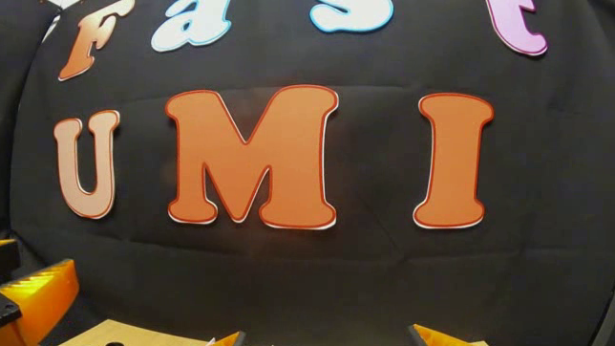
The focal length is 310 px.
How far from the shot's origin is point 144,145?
626 mm

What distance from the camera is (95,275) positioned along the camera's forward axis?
2.281ft

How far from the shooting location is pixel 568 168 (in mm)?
536

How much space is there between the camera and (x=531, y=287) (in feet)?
1.855

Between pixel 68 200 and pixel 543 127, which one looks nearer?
pixel 543 127

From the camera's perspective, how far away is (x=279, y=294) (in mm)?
631

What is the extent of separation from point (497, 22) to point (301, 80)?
500mm

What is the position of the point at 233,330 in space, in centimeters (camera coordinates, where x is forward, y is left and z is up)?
(66.0, 19.1, -44.4)

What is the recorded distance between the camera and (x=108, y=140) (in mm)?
635

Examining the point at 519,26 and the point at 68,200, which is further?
the point at 68,200

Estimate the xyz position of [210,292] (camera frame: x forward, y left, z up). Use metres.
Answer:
(0.650, 0.234, -0.318)

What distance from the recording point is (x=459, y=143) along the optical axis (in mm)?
554

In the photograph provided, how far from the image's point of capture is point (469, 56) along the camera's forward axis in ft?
1.797

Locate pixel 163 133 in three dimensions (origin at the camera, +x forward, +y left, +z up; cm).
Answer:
(61.9, 31.6, 10.5)

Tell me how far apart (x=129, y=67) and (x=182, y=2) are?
0.772 ft

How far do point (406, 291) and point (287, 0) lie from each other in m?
0.787

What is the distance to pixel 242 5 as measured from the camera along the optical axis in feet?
1.994

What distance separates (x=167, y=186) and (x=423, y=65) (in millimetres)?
615

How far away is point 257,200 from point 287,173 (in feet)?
0.289

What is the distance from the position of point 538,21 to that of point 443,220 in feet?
2.131

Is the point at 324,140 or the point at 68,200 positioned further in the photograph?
the point at 68,200
